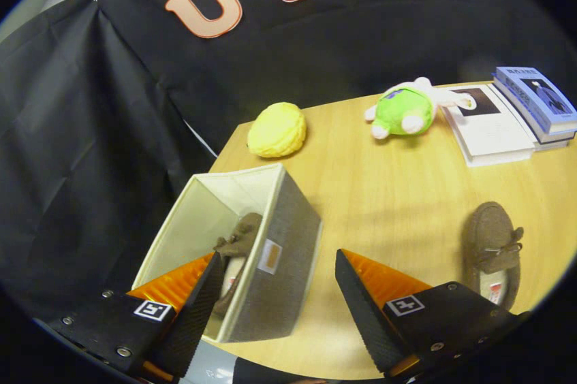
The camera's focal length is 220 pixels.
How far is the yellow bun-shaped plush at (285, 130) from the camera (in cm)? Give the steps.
True size: about 13.7 cm
Opposite edges: (250, 130), (306, 130)
Apparent size = 306 - 250 = 56 px
Distance from the camera = focal length * true size / apparent size = 220 * 13.7 / 56 = 53.8 cm
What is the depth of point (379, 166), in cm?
41.2
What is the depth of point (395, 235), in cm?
29.9
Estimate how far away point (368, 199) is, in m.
0.373
